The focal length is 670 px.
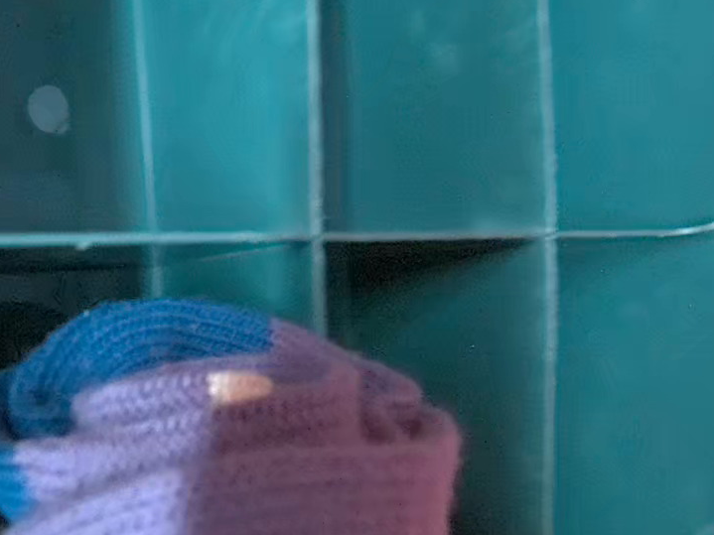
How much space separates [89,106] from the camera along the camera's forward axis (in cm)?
15.4

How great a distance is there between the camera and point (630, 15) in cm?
18.5

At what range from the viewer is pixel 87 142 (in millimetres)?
153

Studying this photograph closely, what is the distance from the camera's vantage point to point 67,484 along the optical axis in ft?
0.219

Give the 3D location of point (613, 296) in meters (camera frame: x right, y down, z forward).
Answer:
(0.064, 0.008, 0.185)

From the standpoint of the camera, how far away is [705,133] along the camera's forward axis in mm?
175

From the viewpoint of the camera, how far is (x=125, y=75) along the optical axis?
0.160 metres

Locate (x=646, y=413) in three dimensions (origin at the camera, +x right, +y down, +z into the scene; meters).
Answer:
(0.071, 0.036, 0.180)

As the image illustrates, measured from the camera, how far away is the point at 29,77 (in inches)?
5.73

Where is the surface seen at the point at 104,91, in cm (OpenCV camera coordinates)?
(-6.0, -3.8, 15.6)

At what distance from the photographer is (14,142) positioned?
0.467ft

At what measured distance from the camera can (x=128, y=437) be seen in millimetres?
68
